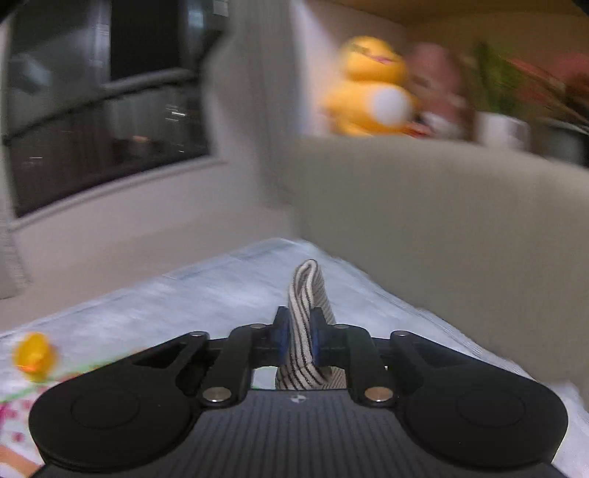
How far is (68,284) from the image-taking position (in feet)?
4.087

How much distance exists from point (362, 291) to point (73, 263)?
1683mm

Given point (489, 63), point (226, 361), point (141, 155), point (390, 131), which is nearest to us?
point (226, 361)

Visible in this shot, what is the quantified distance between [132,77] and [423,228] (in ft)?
5.592

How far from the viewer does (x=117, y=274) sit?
141.5 centimetres

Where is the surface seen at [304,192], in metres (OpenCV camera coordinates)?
(0.020, -0.164, 0.806)

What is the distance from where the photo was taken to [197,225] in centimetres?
160.5

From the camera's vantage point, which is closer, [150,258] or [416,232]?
[416,232]

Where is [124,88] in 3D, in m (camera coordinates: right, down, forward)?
(-1.012, -0.929, 1.162)

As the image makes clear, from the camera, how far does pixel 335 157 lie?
2.135 feet

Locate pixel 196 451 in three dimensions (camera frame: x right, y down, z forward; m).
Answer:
(-0.019, 0.037, 0.037)

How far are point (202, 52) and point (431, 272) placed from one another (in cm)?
134.8

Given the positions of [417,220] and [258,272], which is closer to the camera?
[417,220]

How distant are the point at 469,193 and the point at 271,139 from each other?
1.374m

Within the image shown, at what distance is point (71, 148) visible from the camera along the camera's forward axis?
1.107 m

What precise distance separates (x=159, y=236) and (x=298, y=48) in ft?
4.223

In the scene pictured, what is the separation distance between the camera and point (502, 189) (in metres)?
0.324

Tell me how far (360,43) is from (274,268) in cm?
76.7

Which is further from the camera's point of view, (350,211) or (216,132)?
(216,132)

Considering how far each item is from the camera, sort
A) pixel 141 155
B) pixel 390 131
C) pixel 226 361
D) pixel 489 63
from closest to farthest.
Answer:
pixel 226 361, pixel 489 63, pixel 390 131, pixel 141 155

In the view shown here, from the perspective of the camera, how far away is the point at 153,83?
4.054 feet

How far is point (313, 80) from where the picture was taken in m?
0.823

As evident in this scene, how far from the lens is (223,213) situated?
1.663 meters
